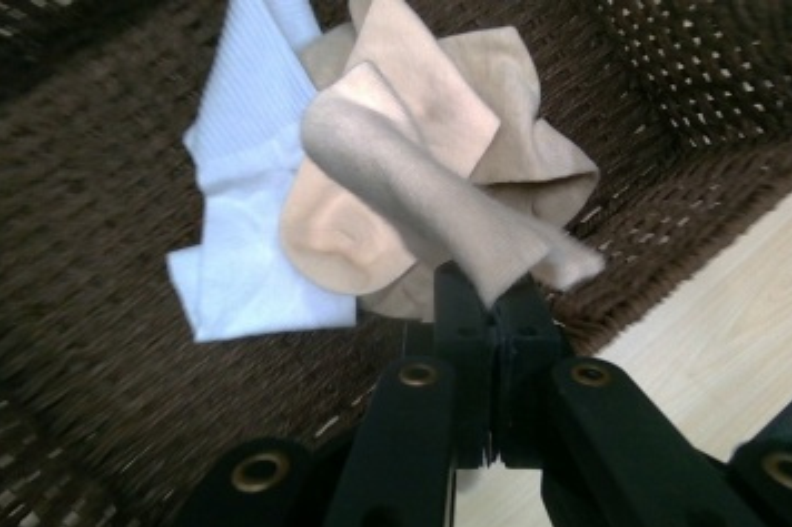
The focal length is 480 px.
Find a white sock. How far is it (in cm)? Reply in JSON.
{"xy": [245, 294], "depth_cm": 24.5}
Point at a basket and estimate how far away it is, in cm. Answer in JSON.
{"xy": [710, 94], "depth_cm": 25.7}
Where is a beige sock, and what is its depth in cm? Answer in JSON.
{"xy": [452, 223], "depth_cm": 10.6}
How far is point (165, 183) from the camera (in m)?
0.25
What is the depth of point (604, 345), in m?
0.19
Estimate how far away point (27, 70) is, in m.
0.23
